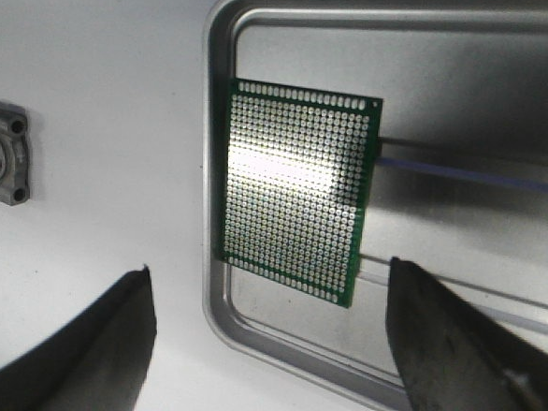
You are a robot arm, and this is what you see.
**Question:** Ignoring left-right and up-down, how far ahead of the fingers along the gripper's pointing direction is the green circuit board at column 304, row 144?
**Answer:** The fingertips would draw even with the green circuit board after a forward move of 6.4 centimeters.

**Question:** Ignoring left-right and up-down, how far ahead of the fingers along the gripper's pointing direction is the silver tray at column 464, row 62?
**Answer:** The fingertips would draw even with the silver tray after a forward move of 4.2 centimeters.

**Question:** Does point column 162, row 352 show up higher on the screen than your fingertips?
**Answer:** No.

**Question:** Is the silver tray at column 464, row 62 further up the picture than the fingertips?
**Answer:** Yes.

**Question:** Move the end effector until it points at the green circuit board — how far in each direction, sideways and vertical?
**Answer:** The alignment correction needed for the green circuit board in the tool frame is 1.3 centimeters to the right and 2.2 centimeters up.

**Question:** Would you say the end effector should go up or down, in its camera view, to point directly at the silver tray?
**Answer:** Judging by the wrist camera, the tool tip reaches alignment with the silver tray by moving up.

